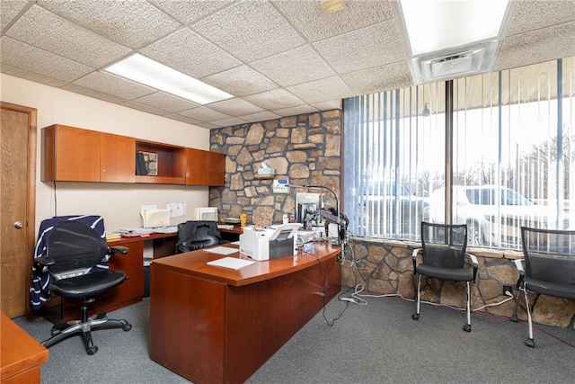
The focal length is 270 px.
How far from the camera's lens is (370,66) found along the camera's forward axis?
257 cm

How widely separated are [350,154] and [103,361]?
340 cm

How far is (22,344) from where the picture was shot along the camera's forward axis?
96 cm

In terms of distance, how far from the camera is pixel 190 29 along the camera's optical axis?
2.01 m

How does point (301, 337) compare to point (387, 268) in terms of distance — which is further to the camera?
point (387, 268)

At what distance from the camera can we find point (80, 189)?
3283mm

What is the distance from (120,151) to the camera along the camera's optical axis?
338 cm

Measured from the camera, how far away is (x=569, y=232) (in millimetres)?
2469

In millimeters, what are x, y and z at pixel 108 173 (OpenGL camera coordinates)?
(-2154, 227, -3244)

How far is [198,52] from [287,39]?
31.8 inches

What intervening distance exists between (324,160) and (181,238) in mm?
2241

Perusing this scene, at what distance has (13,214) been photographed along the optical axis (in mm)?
2762

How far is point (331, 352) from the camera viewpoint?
224 centimetres

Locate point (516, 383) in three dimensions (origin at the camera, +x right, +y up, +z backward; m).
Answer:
(1.60, -1.34, -1.89)

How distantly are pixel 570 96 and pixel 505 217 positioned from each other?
131 centimetres

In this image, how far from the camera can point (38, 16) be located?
1859 millimetres

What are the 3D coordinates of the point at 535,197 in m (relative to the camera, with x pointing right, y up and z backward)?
(2.58, -0.06, -2.80)

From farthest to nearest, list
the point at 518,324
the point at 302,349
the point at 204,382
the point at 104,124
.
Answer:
1. the point at 104,124
2. the point at 518,324
3. the point at 302,349
4. the point at 204,382

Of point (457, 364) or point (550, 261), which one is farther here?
point (550, 261)

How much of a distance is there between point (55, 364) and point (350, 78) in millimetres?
3572

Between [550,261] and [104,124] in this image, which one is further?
[104,124]

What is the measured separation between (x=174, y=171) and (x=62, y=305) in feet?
7.53

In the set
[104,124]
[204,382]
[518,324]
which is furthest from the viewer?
[104,124]
